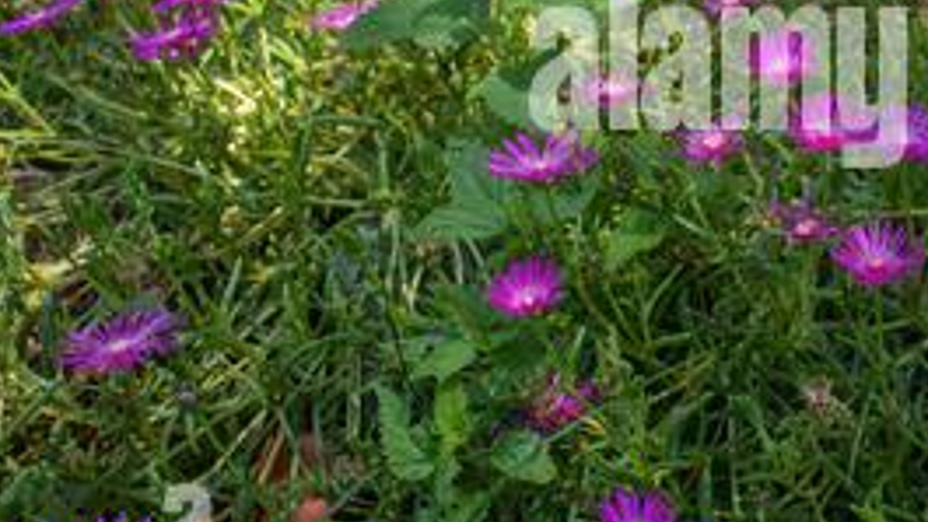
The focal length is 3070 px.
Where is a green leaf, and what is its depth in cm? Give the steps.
Location: (400, 439)
Edges: (379, 387), (414, 478)
Span in pixels = sqrt((414 - 379)^2 + (478 - 387)^2) = 97 px
Actual span ≈ 3.6 cm
Distance = focal length * actual span / span in pixels = 3070 * 3.6 / 97 = 113.9 cm
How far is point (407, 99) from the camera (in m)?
1.343
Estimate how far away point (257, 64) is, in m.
1.361
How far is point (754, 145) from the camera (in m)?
1.252
